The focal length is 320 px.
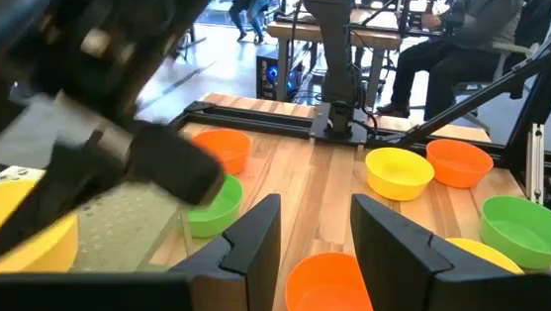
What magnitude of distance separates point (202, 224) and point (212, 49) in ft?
14.731

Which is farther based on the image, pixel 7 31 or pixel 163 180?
pixel 163 180

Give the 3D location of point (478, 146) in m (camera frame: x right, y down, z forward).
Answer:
(0.463, -0.021, 0.706)

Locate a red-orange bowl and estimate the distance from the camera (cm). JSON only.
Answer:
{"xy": [331, 290], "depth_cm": 40.6}

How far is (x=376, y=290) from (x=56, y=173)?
0.503 feet

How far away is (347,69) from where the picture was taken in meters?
0.602

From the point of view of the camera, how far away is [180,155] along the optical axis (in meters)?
0.160

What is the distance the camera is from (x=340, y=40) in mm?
528

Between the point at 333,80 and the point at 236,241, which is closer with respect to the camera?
the point at 236,241

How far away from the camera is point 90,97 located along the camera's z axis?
0.500 ft

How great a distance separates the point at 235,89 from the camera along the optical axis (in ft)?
11.546

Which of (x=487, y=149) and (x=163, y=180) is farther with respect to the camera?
(x=487, y=149)

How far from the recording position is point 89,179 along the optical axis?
0.511 ft

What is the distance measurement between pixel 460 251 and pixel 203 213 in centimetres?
49.1

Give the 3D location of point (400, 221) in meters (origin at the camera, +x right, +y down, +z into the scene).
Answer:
(0.033, 0.017, 0.082)

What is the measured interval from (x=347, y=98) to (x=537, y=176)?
393 millimetres

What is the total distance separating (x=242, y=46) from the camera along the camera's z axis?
445.9 centimetres

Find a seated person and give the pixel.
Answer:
(465, 33)

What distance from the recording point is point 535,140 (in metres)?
0.597
